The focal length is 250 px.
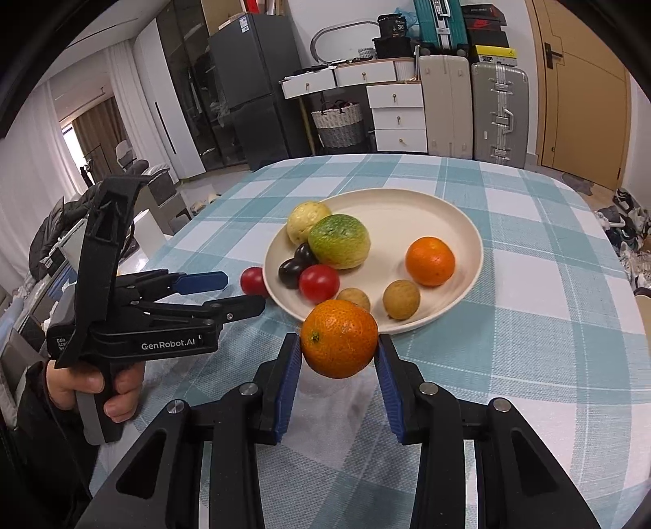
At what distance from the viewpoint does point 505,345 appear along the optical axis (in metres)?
0.146

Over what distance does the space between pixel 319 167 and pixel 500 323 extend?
421 mm

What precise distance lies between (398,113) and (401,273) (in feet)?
4.925

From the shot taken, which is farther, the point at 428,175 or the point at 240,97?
the point at 240,97

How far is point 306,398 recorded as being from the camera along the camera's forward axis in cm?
15.4

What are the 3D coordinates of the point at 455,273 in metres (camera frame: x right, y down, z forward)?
(0.099, -0.007, 0.194)

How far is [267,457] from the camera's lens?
126 millimetres

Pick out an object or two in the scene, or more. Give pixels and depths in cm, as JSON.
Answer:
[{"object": "desk", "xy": [529, 325], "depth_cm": 15.0}]

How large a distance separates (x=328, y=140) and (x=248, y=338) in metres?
1.718

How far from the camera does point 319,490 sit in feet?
0.353

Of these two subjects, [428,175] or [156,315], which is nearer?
[156,315]

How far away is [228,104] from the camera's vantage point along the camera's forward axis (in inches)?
62.65

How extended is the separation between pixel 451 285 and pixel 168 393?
0.261 m

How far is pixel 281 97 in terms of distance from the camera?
146.6 cm

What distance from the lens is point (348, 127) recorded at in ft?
4.773

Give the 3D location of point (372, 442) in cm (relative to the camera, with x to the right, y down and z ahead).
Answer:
(2.1, 9.5, 12.5)

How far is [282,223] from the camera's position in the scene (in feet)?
1.055
